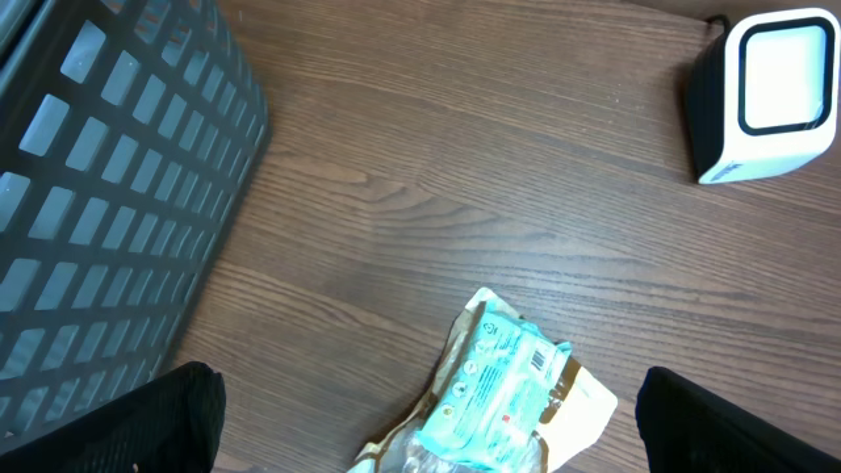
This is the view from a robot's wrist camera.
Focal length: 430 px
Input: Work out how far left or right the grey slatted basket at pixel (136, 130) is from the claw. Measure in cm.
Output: left: 15.7
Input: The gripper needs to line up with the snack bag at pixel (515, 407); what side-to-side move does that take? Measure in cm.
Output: right: 7.3
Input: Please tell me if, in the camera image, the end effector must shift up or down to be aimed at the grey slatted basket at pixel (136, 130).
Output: up
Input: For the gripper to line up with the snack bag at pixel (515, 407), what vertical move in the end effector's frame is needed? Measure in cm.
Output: down: 19.4
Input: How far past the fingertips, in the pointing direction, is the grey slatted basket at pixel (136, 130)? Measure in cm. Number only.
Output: 16.3
